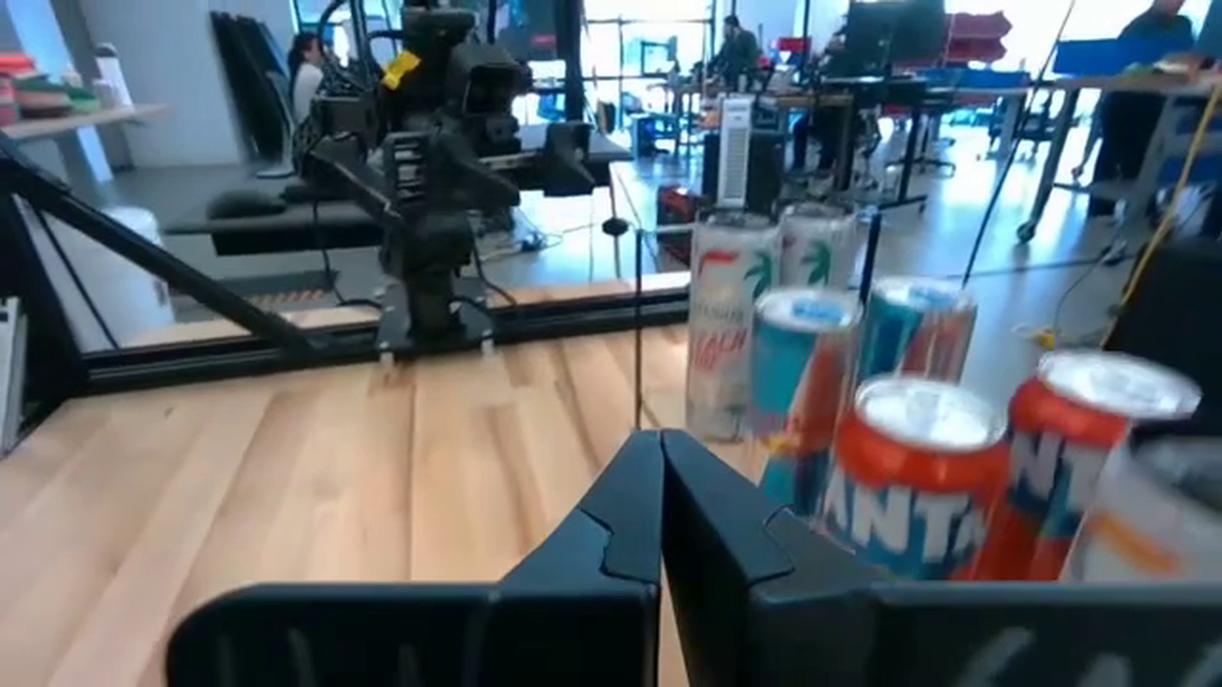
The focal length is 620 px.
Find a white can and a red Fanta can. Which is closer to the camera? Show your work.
White can: at (736, 239), depth ~ 37.1 cm
Red Fanta can: at (1093, 392), depth ~ 25.7 cm
Depths: 25.7 < 37.1
Closer: red Fanta can
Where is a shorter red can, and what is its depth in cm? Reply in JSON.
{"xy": [919, 476], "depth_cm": 22.5}
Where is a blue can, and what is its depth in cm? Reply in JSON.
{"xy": [808, 317], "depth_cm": 30.4}
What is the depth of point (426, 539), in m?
0.42
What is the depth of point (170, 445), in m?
0.53
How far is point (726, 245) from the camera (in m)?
0.37
